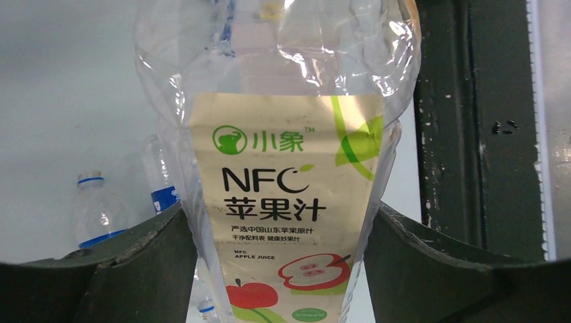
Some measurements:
From the surface at 336,235, how far is the surface at 441,221?
Options: 29.1 centimeters | 17.3 centimeters
29.1 centimeters
is the surface at 262,267 closer than 5 centimeters to the camera
Options: Yes | No
No
Is the surface at 243,132 farther from the camera than the surface at 336,235?
Options: Yes | No
No
Which one is deeper in the image, the surface at 441,221 or the surface at 277,249?
Options: the surface at 277,249 | the surface at 441,221
the surface at 441,221
Give me the range from the camera to the surface at 511,144.
Options: 69.3 centimeters | 14.8 centimeters | 32.0 centimeters | 6.8 centimeters
32.0 centimeters
What's the straight distance from the surface at 262,267 over to the surface at 277,249?
Options: 1.3 centimeters | 2.8 centimeters
1.3 centimeters
How far is the surface at 48,163 from the surface at 511,144?
Options: 35.4 centimeters | 11.6 centimeters | 20.2 centimeters | 61.9 centimeters
61.9 centimeters
